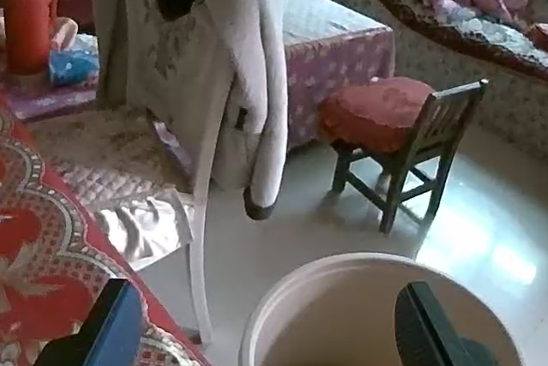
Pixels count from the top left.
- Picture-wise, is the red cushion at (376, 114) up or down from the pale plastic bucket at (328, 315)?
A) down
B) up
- B
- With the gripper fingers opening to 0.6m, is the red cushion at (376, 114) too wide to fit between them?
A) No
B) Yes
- A
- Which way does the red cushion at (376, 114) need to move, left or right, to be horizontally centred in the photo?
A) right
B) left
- B
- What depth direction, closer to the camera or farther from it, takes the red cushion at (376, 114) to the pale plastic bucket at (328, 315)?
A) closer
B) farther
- A
